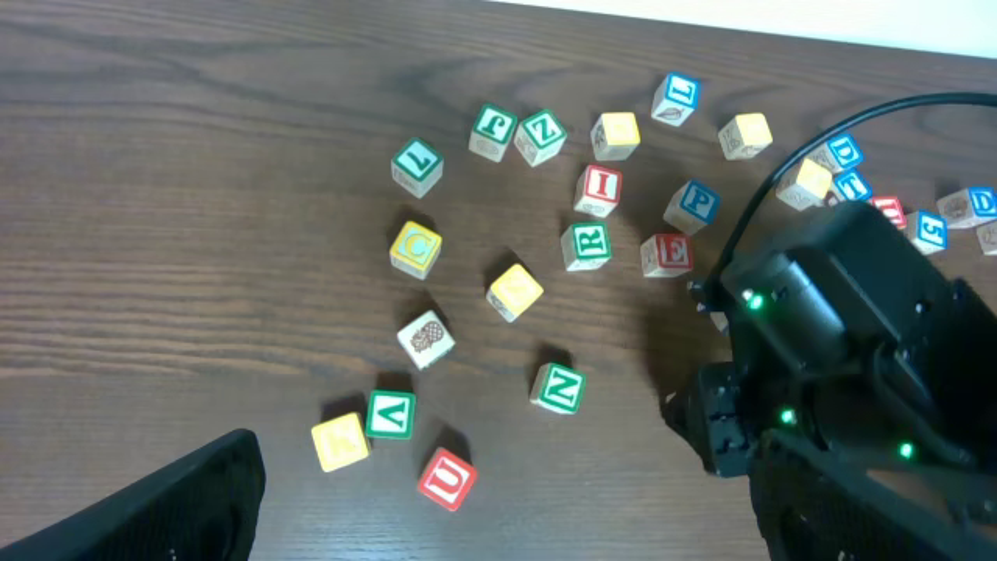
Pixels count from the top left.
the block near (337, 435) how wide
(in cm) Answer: 3.0 centimeters
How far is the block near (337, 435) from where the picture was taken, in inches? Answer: 13.1 inches
